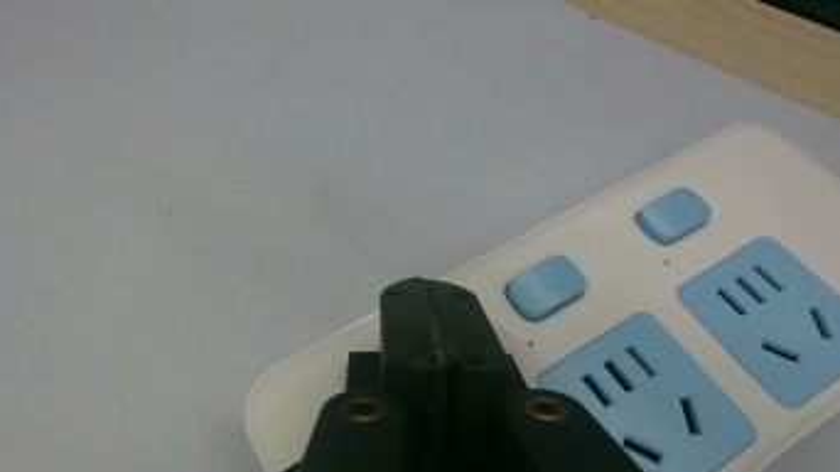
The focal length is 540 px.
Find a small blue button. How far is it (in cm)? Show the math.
Position in the image: (676, 215)
Endpoints: (663, 198), (684, 234)
Span in pixels = √((684 − 663)² + (234 − 198)²) = 42 px
Actual span ≈ 1.0 cm
Distance from the camera = focal length × actual span ÷ span in pixels = 540 × 1.0 ÷ 42 = 12.9 cm
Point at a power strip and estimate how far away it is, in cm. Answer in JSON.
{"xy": [686, 303], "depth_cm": 12.1}
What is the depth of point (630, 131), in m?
0.189
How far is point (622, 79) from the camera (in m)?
0.202
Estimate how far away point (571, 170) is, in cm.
18.0
